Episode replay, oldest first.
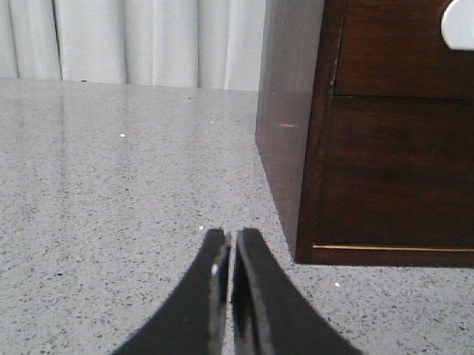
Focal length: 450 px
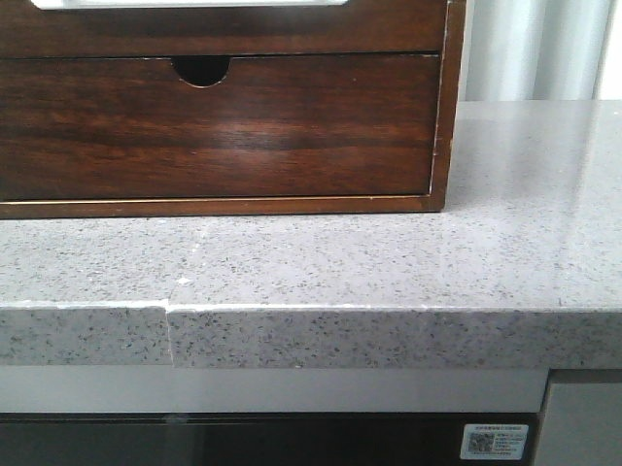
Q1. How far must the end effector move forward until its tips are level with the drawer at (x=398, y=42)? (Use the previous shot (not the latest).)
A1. About 16.0 cm, forward only.

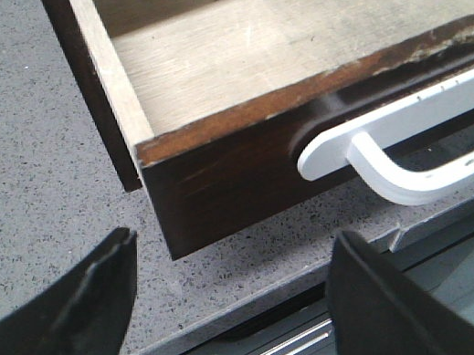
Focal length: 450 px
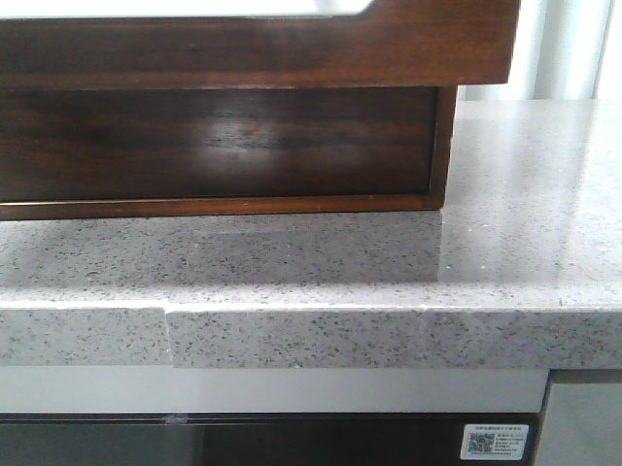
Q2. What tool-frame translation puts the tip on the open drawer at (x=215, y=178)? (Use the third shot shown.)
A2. 0.6 cm left, 0.3 cm up and 4.1 cm forward in the hand's frame.

